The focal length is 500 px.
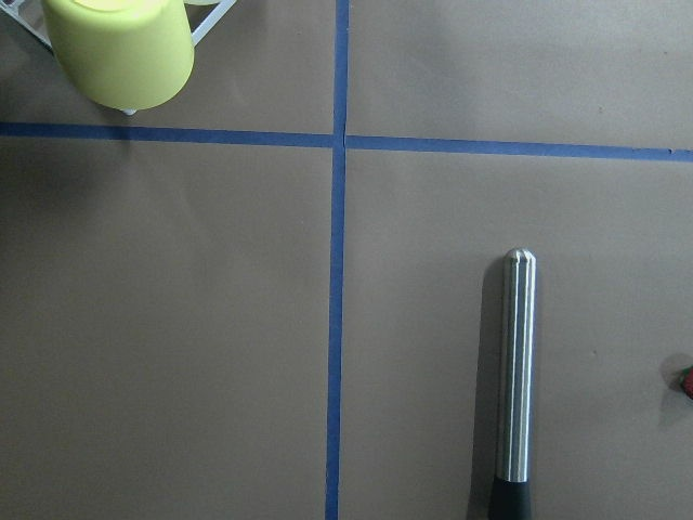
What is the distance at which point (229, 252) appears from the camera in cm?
37.2

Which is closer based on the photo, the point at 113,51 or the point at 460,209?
the point at 113,51

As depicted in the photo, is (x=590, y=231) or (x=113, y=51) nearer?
(x=113, y=51)

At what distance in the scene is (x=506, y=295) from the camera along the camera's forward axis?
0.38m

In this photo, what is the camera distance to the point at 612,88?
39.4cm

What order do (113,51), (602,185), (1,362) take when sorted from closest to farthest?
1. (113,51)
2. (1,362)
3. (602,185)

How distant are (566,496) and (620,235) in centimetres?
21.1

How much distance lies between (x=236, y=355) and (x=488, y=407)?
7.78 inches

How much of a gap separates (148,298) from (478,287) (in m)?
0.25

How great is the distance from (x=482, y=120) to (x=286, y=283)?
0.19 m

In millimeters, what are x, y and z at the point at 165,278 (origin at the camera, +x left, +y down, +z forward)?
(133, 12, 368)

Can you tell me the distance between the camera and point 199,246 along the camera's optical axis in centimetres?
37.0

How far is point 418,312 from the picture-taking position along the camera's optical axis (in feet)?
1.26

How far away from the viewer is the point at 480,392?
39.1 cm

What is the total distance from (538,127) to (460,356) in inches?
7.39

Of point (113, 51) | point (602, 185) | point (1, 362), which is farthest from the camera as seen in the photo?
point (602, 185)

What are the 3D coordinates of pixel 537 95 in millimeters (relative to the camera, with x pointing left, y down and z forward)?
(-147, -129, 389)

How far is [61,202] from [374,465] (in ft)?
0.99

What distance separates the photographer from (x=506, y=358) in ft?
1.25

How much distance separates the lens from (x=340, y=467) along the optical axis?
1.255ft

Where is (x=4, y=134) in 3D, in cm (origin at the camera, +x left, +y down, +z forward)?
(24.4, -9.1, 35.7)

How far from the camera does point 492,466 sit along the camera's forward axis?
392mm
